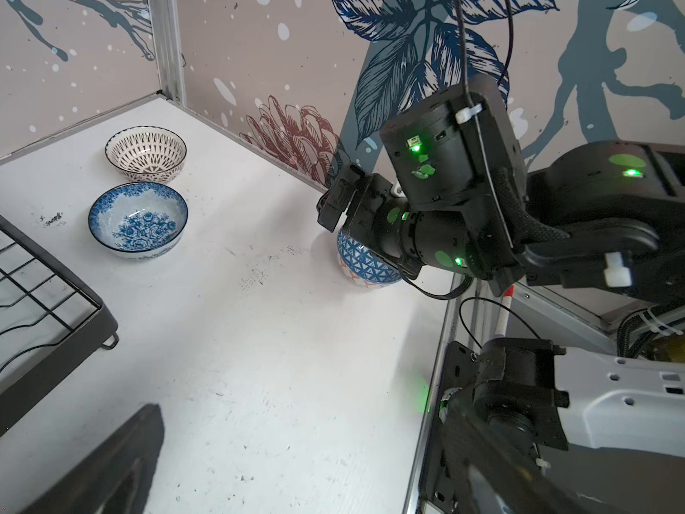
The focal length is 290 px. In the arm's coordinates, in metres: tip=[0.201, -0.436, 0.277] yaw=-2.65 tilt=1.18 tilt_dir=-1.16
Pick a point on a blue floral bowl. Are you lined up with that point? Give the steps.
Blue floral bowl: at (138, 219)
Going straight down, the gripper lands at: (244, 483)
Error right in the picture ≈ -0.191 m
Error up in the picture ≈ 0.289 m
Picture right, in the arm's axes = (cos(yaw), sin(yaw)) = (cos(-2.65), sin(-2.65)) = (-0.882, -0.472)
Picture up, in the arm's axes = (-sin(yaw), cos(yaw)) = (0.472, -0.882)
Move = error right × picture right + error up × picture up = -0.191 × (-0.882, -0.472) + 0.289 × (0.472, -0.882) = (0.305, -0.165) m
New position = tip + move = (0.201, -0.436) + (0.305, -0.165) = (0.506, -0.601) m
Distance to move = √(0.305² + (-0.165)²) = 0.347 m
Lined up (within 0.02 m)? 0.347 ≥ 0.02, so no
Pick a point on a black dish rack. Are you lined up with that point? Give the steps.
Black dish rack: at (3, 249)
Going straight down, the gripper lands at: (244, 483)
Error right in the picture ≈ -0.315 m
Error up in the picture ≈ 0.208 m
Picture right, in the arm's axes = (cos(yaw), sin(yaw)) = (cos(-2.65), sin(-2.65)) = (-0.882, -0.472)
Picture up, in the arm's axes = (-sin(yaw), cos(yaw)) = (0.472, -0.882)
Move = error right × picture right + error up × picture up = -0.315 × (-0.882, -0.472) + 0.208 × (0.472, -0.882) = (0.376, -0.035) m
New position = tip + move = (0.201, -0.436) + (0.376, -0.035) = (0.577, -0.471) m
Distance to move = √(0.376² + (-0.035)²) = 0.378 m
Lined up (within 0.02 m)? 0.378 ≥ 0.02, so no
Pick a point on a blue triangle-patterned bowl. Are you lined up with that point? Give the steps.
Blue triangle-patterned bowl: at (362, 262)
Going straight down, the gripper lands at: (244, 483)
Error right in the picture ≈ 0.136 m
Error up in the picture ≈ 0.233 m
Picture right, in the arm's axes = (cos(yaw), sin(yaw)) = (cos(-2.65), sin(-2.65)) = (-0.882, -0.472)
Picture up, in the arm's axes = (-sin(yaw), cos(yaw)) = (0.472, -0.882)
Move = error right × picture right + error up × picture up = 0.136 × (-0.882, -0.472) + 0.233 × (0.472, -0.882) = (-0.010, -0.270) m
New position = tip + move = (0.201, -0.436) + (-0.010, -0.270) = (0.191, -0.706) m
Distance to move = √((-0.010)² + (-0.270)²) = 0.270 m
Lined up (within 0.02 m)? 0.270 ≥ 0.02, so no
